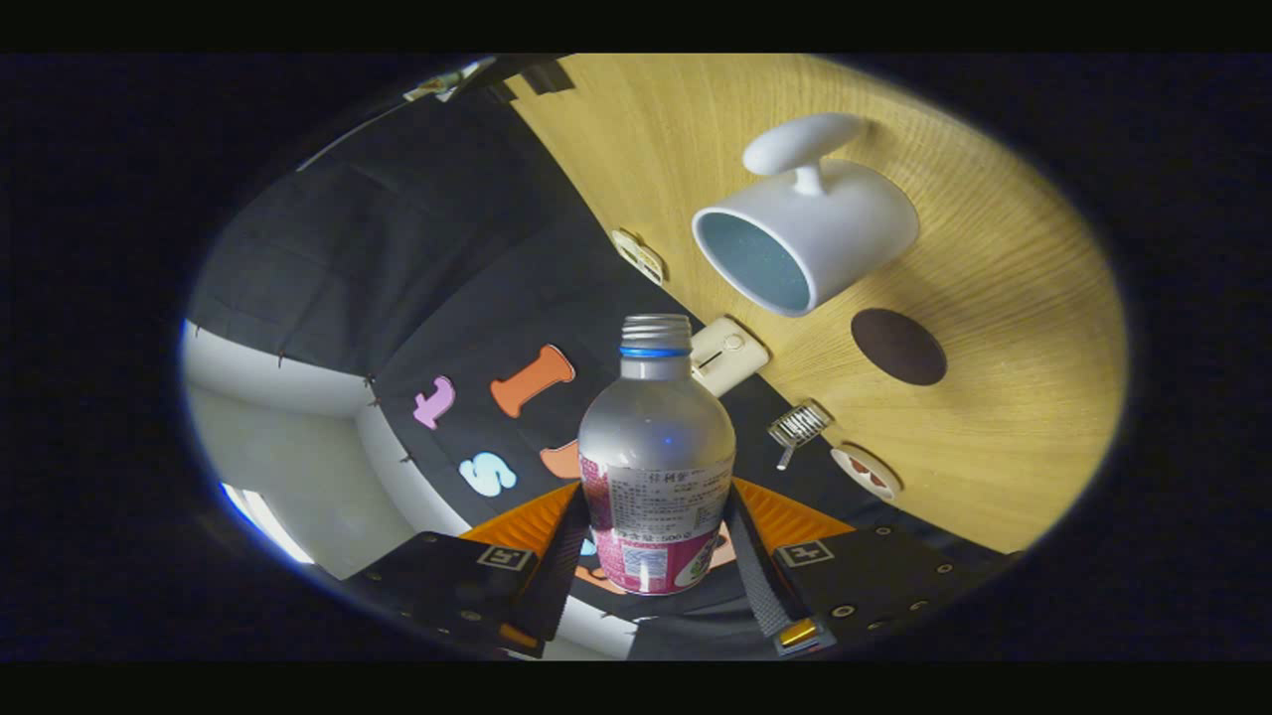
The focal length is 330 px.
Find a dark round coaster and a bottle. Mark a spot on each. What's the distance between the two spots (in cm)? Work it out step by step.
Dark round coaster: pixel (897, 347), depth ≈ 19.1 cm
Bottle: pixel (657, 447), depth ≈ 10.3 cm
Difference in the image plane ≈ 19.5 cm
Depth difference = 19.1 - 10.3 = 8.8 cm
Straight-line distance = sqrt(difference in the image plane^2 + depth difference^2) = sqrt(19.5^2 + 8.8^2) = 21.4 cm
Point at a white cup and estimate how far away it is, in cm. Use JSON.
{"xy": [805, 238], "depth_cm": 8.3}
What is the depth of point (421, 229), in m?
0.630
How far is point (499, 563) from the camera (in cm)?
6.7
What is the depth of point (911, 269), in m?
0.126
